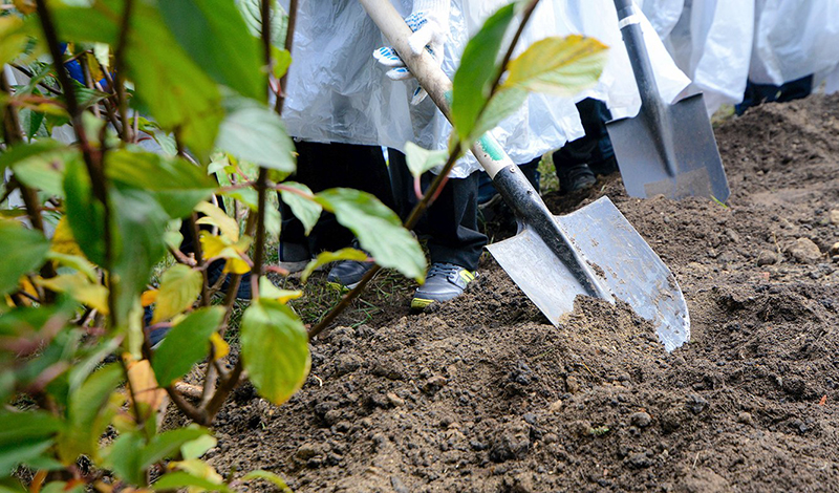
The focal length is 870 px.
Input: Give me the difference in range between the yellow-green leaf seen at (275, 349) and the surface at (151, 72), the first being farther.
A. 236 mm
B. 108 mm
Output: B.
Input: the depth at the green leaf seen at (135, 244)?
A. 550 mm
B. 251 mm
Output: A.
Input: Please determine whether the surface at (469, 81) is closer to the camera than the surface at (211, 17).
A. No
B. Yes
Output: A.
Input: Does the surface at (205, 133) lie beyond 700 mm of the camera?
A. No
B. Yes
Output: A.
